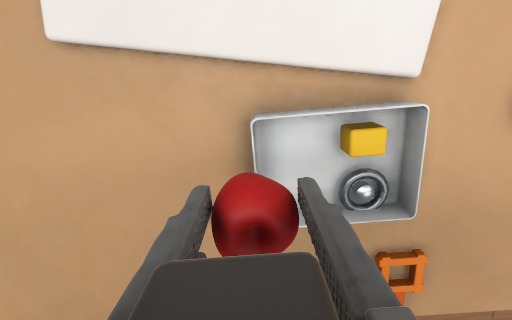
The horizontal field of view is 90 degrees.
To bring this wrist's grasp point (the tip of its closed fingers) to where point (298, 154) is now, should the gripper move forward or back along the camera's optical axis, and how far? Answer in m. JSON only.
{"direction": "forward", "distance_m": 0.209}

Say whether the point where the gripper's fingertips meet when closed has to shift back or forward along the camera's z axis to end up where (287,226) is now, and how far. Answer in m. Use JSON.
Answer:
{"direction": "back", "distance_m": 0.026}

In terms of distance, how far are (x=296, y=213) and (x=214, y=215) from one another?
4.8cm

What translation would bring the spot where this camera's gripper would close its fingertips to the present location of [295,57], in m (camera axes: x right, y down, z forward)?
(0.051, -0.151, 0.154)

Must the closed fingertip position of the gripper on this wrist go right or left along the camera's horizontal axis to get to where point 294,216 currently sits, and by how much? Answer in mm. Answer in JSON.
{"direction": "right", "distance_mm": 23}

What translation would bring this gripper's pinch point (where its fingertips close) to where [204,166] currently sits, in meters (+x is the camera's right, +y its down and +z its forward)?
(-0.077, -0.012, 0.217)

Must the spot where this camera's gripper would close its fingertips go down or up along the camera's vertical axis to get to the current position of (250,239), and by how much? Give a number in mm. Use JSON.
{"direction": "down", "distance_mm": 24}

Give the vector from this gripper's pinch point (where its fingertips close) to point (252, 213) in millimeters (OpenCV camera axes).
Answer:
(-1, 7, -31)

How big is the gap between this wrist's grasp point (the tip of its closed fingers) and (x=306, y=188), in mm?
36

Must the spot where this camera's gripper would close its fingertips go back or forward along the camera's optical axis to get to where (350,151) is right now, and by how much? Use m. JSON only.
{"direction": "forward", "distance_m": 0.165}

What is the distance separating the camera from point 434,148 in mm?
377

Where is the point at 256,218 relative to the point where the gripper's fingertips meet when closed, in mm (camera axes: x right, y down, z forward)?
(1, 10, -30)

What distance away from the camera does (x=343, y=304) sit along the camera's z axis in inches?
3.04

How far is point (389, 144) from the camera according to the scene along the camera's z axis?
1.219ft

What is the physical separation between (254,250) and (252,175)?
0.04 m

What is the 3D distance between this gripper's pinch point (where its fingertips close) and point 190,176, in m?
0.24

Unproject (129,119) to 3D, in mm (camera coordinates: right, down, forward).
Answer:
(-180, -58, 362)

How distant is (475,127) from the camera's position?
0.37m

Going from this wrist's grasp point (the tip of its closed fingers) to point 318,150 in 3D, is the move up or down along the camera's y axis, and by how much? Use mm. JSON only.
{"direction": "up", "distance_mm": 36}

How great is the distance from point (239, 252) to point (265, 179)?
0.04 m
